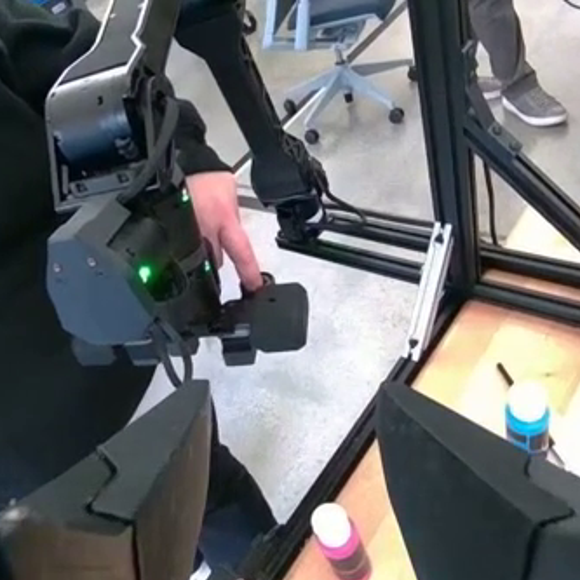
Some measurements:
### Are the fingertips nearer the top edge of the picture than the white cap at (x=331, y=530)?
Yes.

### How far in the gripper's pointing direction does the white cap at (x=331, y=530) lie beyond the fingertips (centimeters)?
About 25 cm along the axis.

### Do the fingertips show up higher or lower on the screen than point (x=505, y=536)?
The fingertips are higher in the photo.

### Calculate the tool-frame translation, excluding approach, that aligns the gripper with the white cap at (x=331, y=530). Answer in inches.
The in-plane displacement from the gripper axis to the white cap at (x=331, y=530) amounts to 2 in right and 10 in down.

